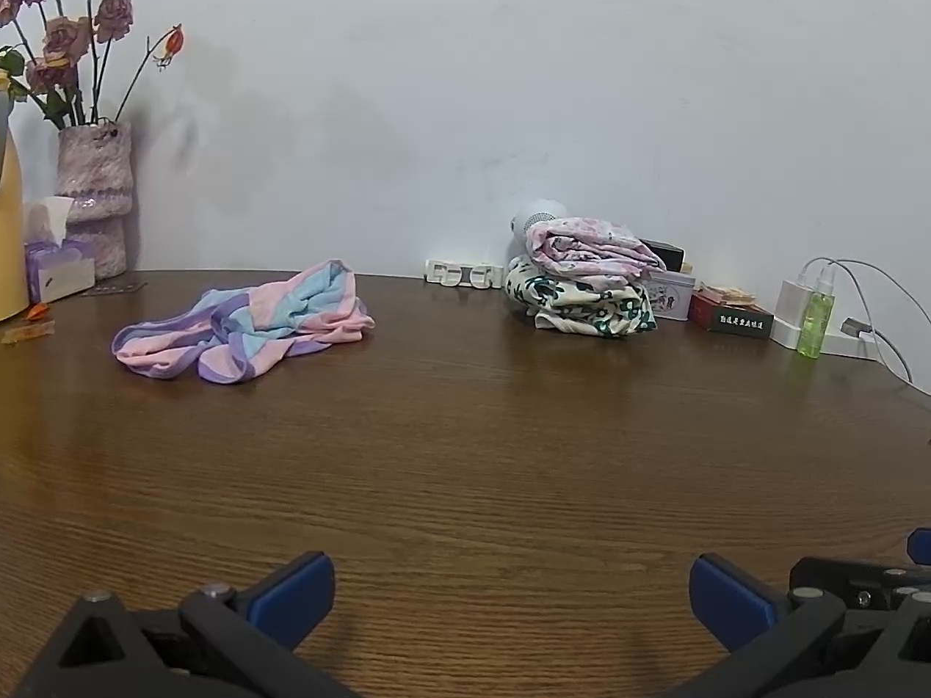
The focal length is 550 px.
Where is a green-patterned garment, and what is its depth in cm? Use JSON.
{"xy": [560, 303], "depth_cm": 54.1}
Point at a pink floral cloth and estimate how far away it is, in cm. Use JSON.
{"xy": [597, 254], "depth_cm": 53.2}
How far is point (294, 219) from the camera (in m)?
0.703
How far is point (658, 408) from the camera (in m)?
0.417
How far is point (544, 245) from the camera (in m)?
0.521
